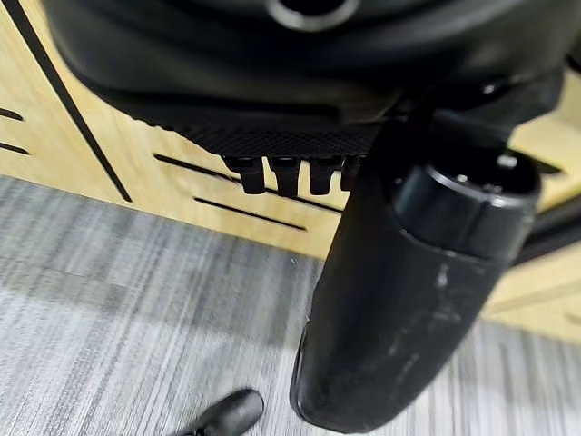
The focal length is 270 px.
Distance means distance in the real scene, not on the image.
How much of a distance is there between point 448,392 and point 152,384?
0.72 meters

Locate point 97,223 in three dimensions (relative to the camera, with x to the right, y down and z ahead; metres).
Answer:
(-0.473, -0.010, 0.625)

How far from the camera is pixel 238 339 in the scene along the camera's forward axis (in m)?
0.62

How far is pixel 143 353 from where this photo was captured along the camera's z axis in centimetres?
56.5

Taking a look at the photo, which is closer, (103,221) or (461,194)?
(461,194)

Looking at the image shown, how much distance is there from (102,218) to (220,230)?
28.1 cm

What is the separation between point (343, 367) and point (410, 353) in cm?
1.9

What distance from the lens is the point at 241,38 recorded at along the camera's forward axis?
0.04 meters

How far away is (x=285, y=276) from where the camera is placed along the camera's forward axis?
70.1 cm

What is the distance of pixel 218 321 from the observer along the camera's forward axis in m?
0.62

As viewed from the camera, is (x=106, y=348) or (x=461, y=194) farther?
(x=106, y=348)

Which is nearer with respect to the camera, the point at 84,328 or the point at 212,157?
the point at 212,157

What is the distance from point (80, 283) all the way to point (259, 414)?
0.47 meters

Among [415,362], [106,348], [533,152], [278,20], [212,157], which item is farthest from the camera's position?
[106,348]

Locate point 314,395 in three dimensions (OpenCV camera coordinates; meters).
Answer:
(0.003, 0.051, 0.084)

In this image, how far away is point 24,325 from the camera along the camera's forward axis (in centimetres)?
52.9

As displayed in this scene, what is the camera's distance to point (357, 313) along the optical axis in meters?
0.07

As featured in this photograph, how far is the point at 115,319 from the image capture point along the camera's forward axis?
22.56 inches

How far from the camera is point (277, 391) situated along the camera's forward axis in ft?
1.97

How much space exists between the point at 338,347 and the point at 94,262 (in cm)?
70.4

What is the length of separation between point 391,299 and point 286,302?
64.2cm

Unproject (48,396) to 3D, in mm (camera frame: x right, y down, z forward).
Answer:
(-479, 314, 500)

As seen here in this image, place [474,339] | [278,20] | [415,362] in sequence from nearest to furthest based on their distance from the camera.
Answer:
[278,20], [415,362], [474,339]
